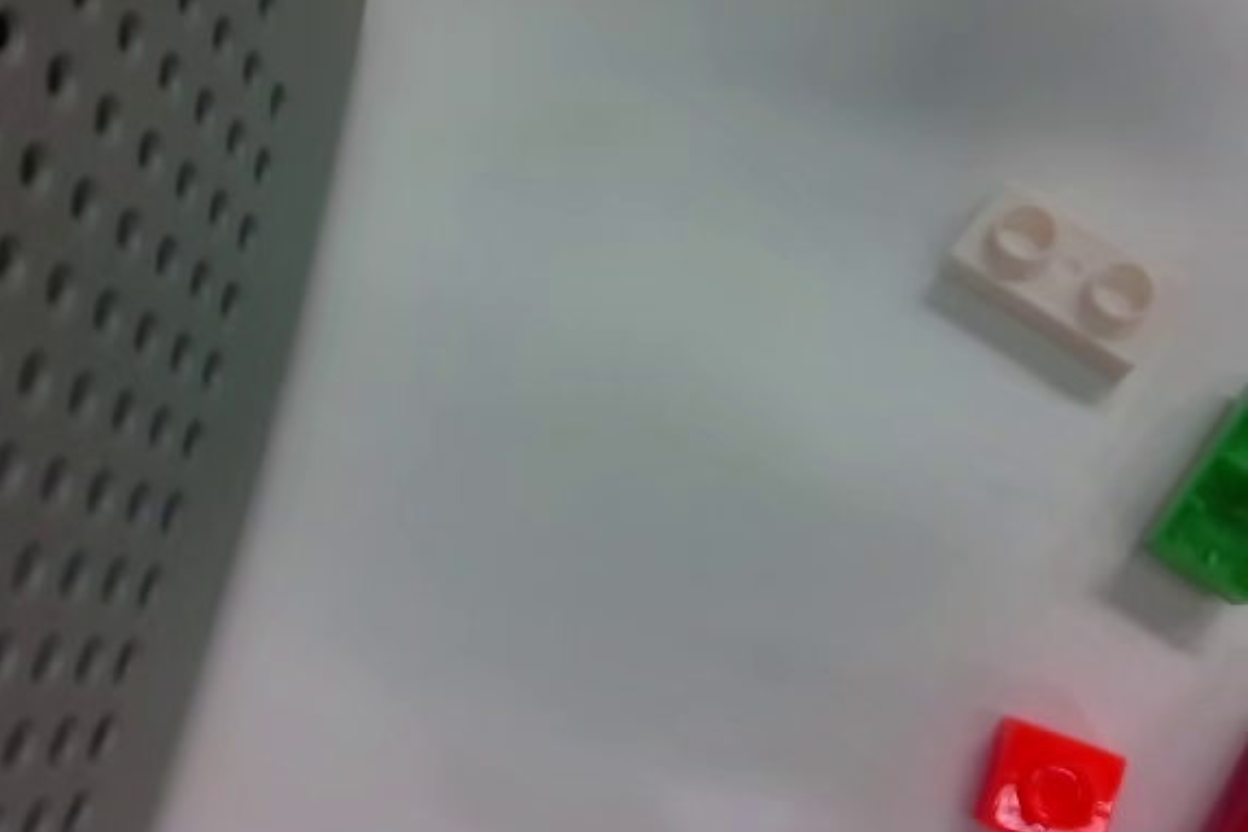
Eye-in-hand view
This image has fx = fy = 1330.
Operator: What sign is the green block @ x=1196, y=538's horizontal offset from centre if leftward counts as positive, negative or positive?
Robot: Negative
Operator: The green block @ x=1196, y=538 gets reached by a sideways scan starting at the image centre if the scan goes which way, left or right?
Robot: Right
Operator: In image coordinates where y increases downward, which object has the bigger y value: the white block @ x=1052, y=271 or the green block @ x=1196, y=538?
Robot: The green block
